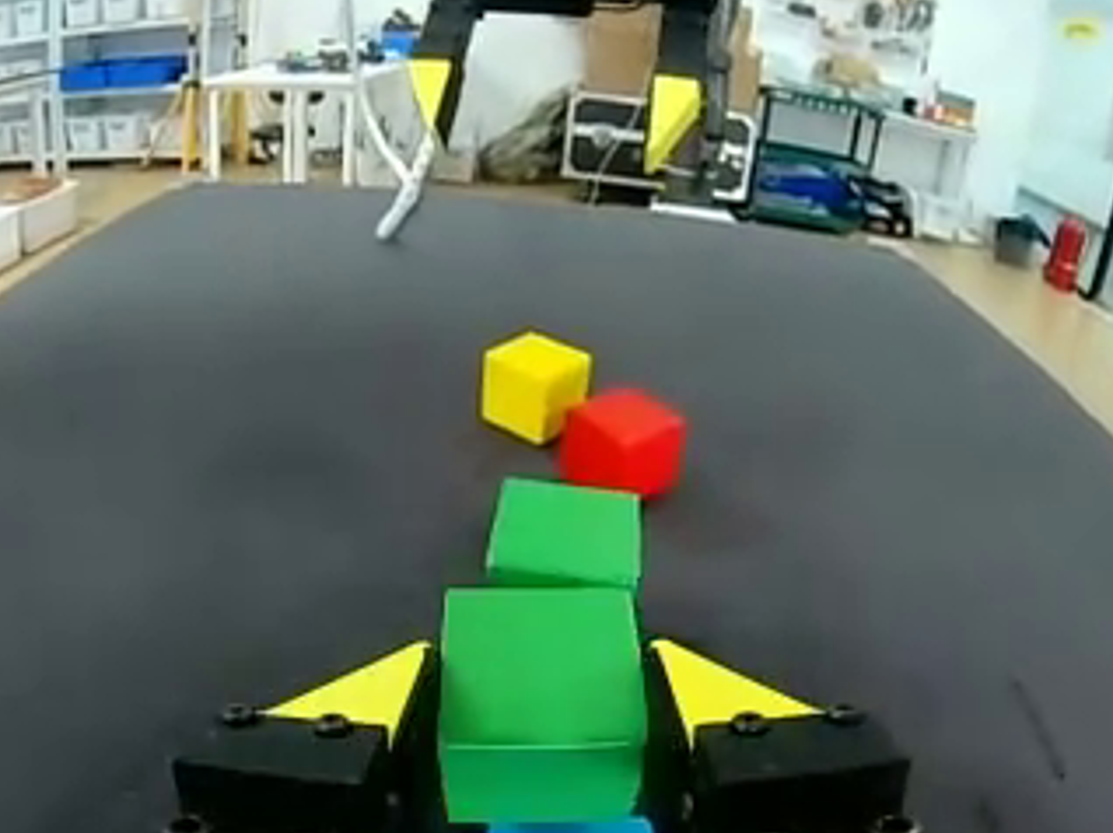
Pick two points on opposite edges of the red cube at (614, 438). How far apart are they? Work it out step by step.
Physical size ≈ 4.2 cm
Opposite edges: (563, 430), (681, 450)
Size in pixels = √((681 - 563)² + (450 - 430)²) = 120 px
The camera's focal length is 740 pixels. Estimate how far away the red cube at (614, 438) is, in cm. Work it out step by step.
Depth = focal length × physical size / size in pixels = 740 × 4.2 / 120 = 25.9 cm
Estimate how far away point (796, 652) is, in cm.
19.8
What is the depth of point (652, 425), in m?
0.253
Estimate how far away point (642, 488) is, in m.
0.255
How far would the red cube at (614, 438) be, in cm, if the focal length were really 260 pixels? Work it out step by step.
Depth = focal length × physical size / size in pixels = 260 × 4.2 / 120 = 9.1 cm
